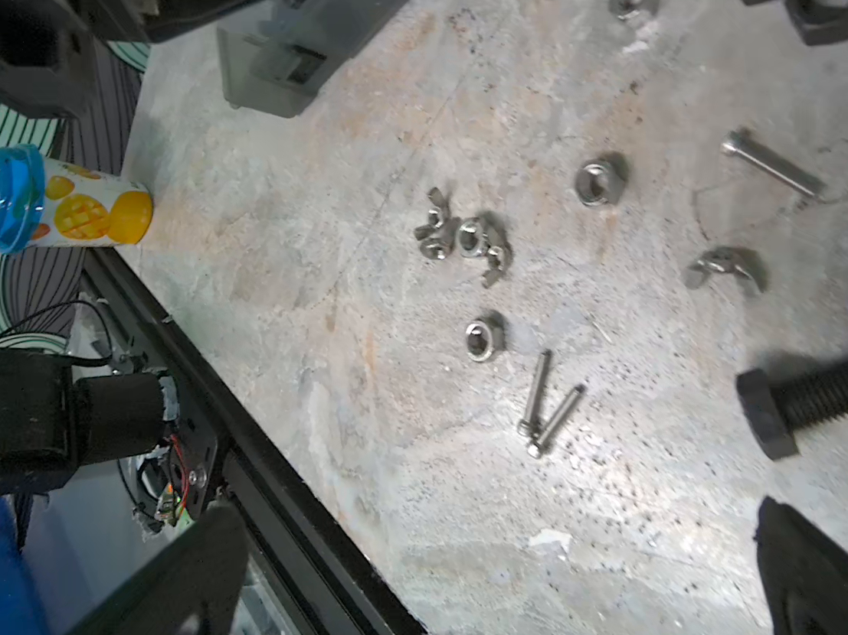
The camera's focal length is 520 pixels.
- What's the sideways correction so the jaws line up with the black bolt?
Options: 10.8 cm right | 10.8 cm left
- 10.8 cm right
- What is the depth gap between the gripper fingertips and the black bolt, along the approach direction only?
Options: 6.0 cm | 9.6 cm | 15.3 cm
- 6.0 cm
